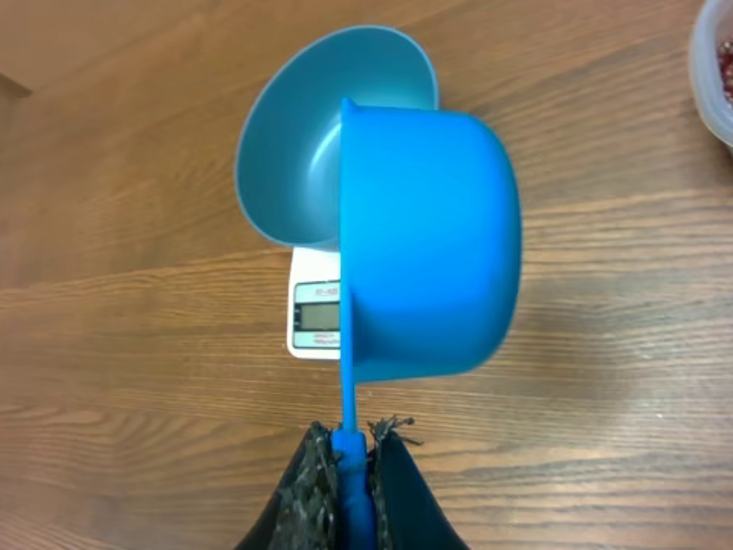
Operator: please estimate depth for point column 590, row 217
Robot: I'd say 0.340 m.
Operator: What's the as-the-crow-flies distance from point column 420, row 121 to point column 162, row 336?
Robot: I'd say 0.472 m.
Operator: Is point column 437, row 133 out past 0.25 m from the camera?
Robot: no
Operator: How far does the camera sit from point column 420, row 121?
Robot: Close to 0.125 m.
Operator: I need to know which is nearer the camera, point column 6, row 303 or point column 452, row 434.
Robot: Point column 452, row 434, I think.
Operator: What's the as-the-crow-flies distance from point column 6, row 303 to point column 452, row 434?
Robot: roughly 0.688 m
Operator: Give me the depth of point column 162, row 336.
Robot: Its depth is about 0.524 m.
